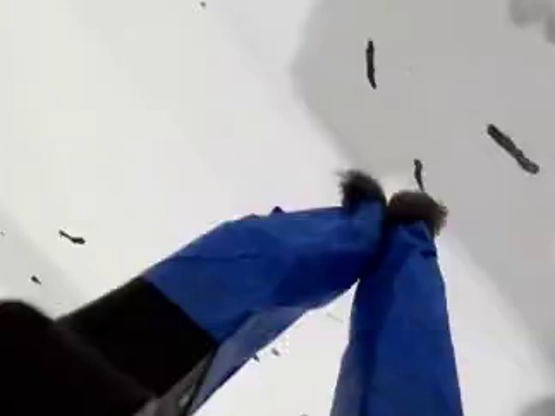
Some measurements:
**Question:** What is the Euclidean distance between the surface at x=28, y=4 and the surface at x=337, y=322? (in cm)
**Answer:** 12 cm

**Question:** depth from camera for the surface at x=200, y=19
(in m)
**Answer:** 0.22 m

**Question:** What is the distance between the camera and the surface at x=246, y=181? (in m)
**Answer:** 0.24 m

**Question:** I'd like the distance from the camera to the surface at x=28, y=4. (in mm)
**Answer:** 251 mm

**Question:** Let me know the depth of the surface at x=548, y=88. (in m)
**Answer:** 0.18 m

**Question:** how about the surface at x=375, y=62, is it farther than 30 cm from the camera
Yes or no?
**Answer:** No

